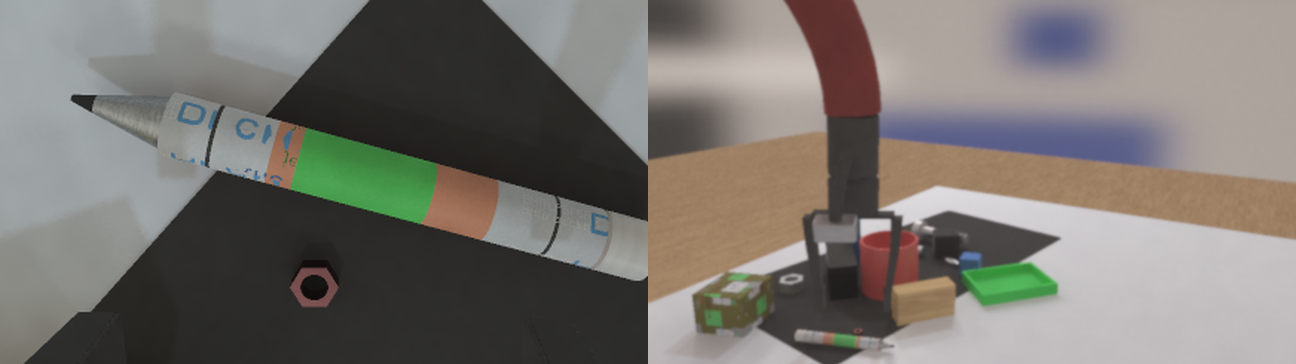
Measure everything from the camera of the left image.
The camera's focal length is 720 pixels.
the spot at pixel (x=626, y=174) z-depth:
15.8 cm.
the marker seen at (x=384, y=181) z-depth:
14.7 cm.
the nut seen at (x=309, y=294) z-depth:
16.6 cm.
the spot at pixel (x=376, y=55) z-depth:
15.3 cm.
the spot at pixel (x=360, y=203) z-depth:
15.0 cm.
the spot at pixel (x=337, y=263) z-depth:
16.7 cm.
